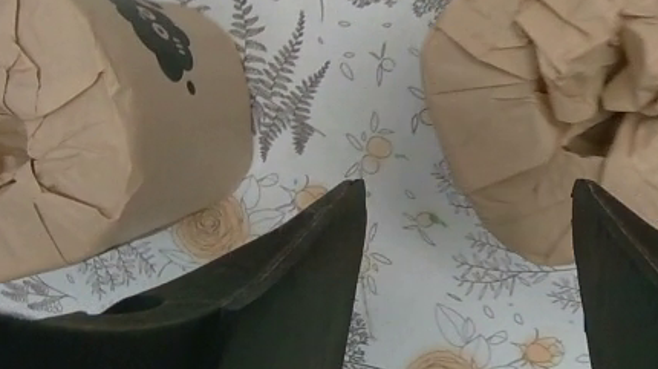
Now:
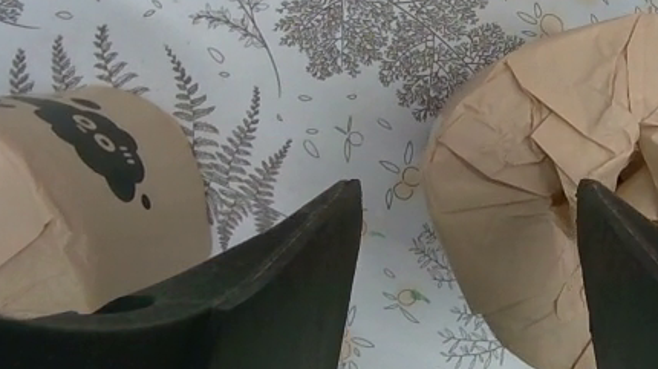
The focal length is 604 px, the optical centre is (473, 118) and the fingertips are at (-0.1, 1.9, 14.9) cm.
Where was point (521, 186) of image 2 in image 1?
[506, 69]
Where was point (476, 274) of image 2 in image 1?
[466, 157]
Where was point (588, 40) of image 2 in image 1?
out of view
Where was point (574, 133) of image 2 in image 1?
[555, 18]
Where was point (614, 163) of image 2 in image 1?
[591, 47]
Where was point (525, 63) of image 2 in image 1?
out of view
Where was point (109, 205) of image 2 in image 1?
[158, 81]
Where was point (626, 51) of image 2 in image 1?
out of view
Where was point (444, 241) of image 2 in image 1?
[437, 125]
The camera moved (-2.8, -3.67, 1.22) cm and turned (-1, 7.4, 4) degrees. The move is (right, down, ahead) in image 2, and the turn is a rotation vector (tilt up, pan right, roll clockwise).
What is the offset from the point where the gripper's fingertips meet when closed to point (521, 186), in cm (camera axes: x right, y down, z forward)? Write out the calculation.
Match in image 1: (506, 69)
Lens distortion: small
With the camera's turn undone = (506, 69) rotated by (1, -7.4, -4) degrees = (424, 59)
Shift in y = 59 - 186 = -127 px
Pixels from centre = 59 - 118 = -59 px
Depth = (focal length * move down - pixels from centre * move ahead) / shift = (604 * (-3.67) - (-59) * 1.22) / (-127) = (-2216.68 - (-71.98)) / (-127) = -2144.7 / (-127) = 16.9 cm
Right of the camera = (x - centre x) * depth / focal length = (521 - 473) * 16.9 / 604 = 1.3 cm
Down from the camera = (y - centre y) * depth / focal length = (186 - 118) * 16.9 / 604 = 1.9 cm
From the fingertips = (right, down, depth) - fingertips = (1.3, 1.9, 16.9) - (-0.1, 1.9, 14.9) = (1.4, 0.0, 2.0) cm
Is that point where the fingertips would close? maybe
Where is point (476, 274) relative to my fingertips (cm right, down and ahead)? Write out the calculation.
Match in image 1: (466, 157)
Lens distortion: small
With the camera's turn undone = (466, 157) rotated by (1, -7.4, -4) degrees = (390, 150)
Shift in y = 150 - 274 = -124 px
Pixels from centre = 150 - 118 = 32 px
Depth = (focal length * move down - pixels from centre * move ahead) / shift = (604 * (-3.67) - 32 * 1.22) / (-124) = (-2216.68 - 39.04) / (-124) = -2255.72 / (-124) = 18.2 cm
Right of the camera = (x - centre x) * depth / focal length = (476 - 473) * 18.2 / 604 = 0.1 cm
Down from the camera = (y - centre y) * depth / focal length = (274 - 118) * 18.2 / 604 = 4.7 cm
From the fingertips = (right, down, depth) - fingertips = (0.1, 4.7, 18.2) - (-0.1, 1.9, 14.9) = (0.2, 2.8, 3.3) cm
Is that point where the fingertips would close? no
